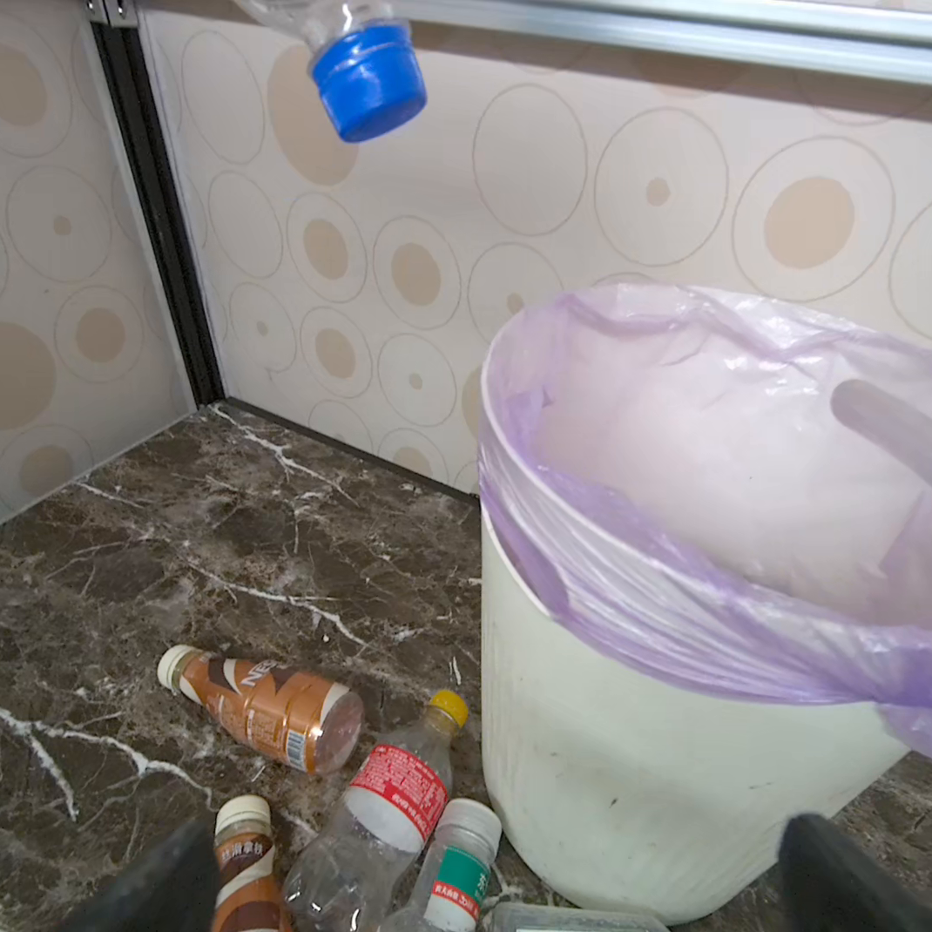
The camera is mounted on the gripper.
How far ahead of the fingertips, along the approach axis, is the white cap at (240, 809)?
196 mm
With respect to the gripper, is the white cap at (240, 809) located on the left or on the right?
left
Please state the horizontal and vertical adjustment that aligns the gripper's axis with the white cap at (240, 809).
162 mm left; 239 mm down
